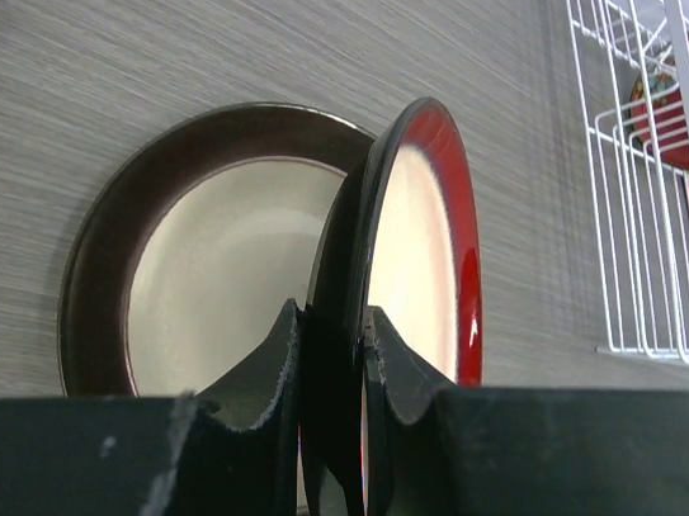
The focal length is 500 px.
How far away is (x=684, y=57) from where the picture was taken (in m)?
0.355

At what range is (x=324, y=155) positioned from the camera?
0.285m

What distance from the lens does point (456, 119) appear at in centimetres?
37.2

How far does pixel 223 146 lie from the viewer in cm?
24.8

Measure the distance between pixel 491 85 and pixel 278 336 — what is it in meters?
0.356

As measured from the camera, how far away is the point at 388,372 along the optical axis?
0.094 meters

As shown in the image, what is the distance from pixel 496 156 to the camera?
1.277 feet

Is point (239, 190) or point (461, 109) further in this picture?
point (461, 109)

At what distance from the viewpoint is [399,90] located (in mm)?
343

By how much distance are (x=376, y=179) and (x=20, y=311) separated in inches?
6.12

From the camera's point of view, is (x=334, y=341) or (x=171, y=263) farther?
(x=171, y=263)

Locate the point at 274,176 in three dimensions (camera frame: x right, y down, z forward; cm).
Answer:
(-3.8, -4.5, 27.4)

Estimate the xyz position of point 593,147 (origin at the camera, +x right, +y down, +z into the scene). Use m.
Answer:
(0.241, -0.107, 0.478)

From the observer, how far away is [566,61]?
0.481 meters

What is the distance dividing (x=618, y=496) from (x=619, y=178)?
53.2 centimetres

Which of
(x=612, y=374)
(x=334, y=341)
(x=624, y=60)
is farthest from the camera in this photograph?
(x=624, y=60)

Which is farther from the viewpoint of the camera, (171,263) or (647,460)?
(171,263)

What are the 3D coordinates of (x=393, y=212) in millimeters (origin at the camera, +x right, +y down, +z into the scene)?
(22, -21, 227)

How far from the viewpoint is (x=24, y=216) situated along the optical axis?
206 millimetres

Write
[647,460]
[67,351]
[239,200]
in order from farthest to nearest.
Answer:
[239,200]
[67,351]
[647,460]

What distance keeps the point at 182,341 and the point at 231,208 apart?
0.071 metres

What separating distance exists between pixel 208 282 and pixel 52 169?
0.083 meters

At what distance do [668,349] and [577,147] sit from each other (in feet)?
0.678
